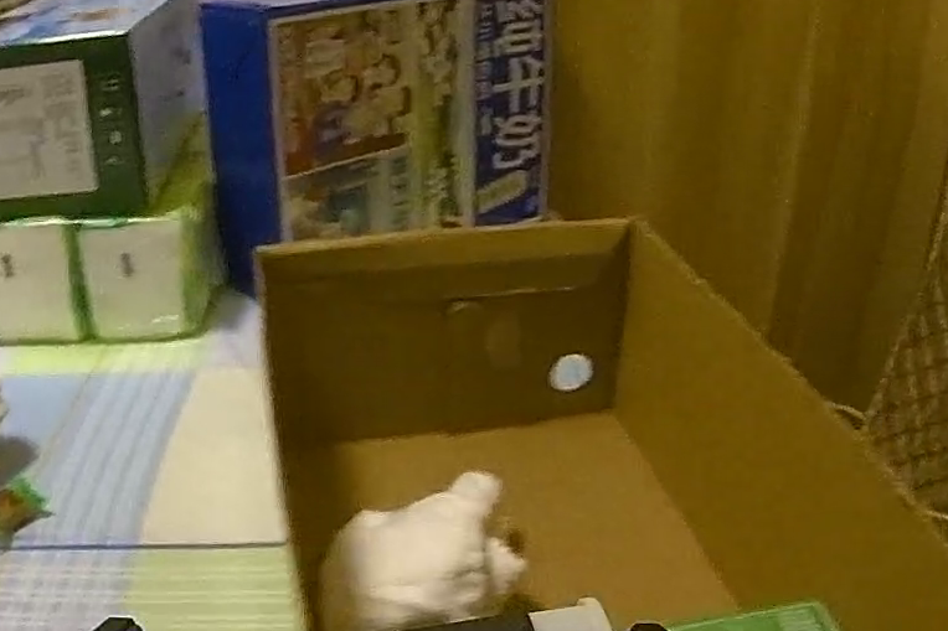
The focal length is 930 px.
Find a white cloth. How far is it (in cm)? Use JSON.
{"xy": [423, 562], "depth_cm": 39.9}
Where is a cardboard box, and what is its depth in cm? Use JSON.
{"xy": [58, 103], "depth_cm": 56.4}
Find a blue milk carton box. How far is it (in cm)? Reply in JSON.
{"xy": [396, 103], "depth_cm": 65.4}
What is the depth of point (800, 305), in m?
0.940
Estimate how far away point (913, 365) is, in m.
0.842
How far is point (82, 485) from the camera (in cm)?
52.2
